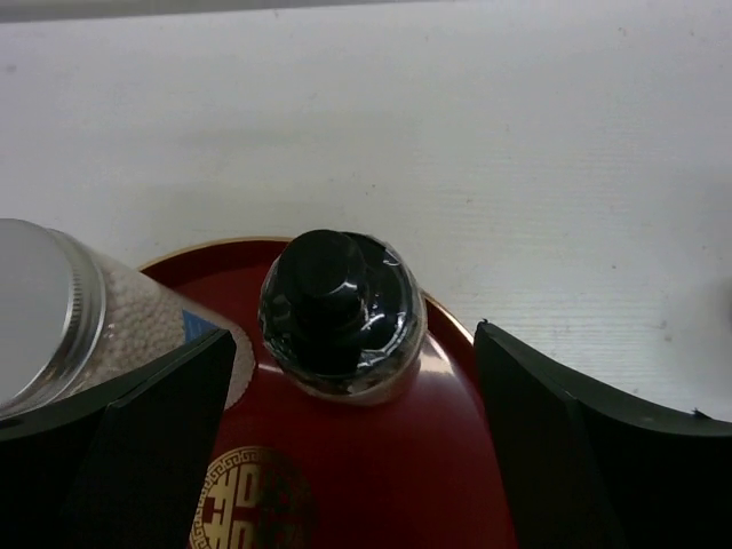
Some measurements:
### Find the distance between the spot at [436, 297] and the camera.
26.7 cm

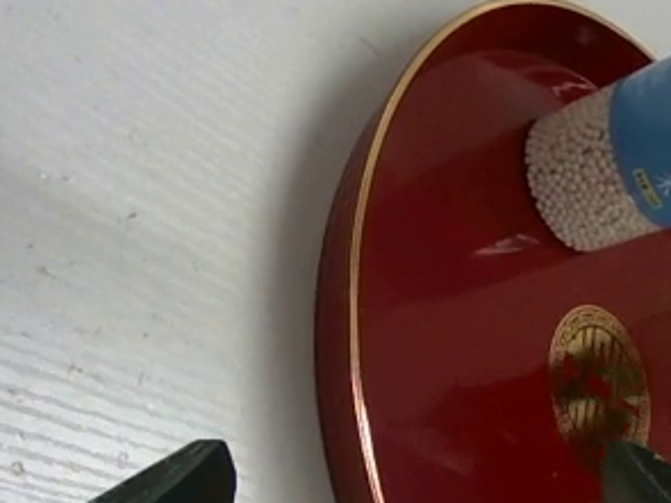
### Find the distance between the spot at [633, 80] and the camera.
31.5 cm

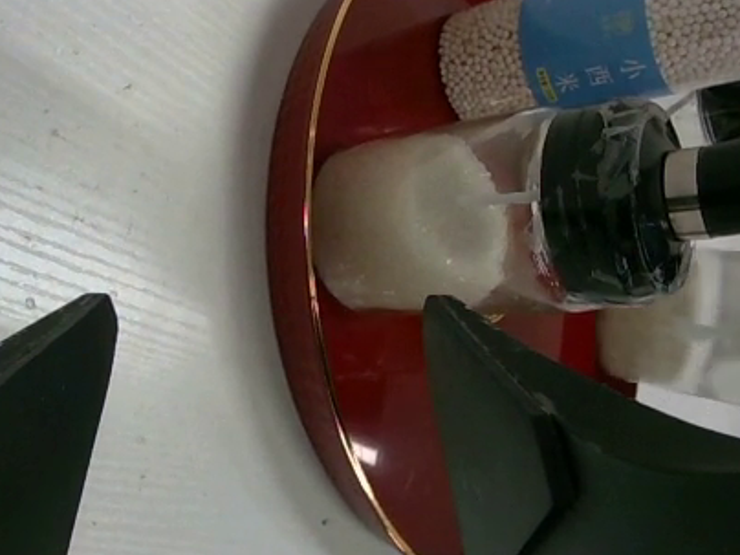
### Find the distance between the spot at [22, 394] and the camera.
9.9 cm

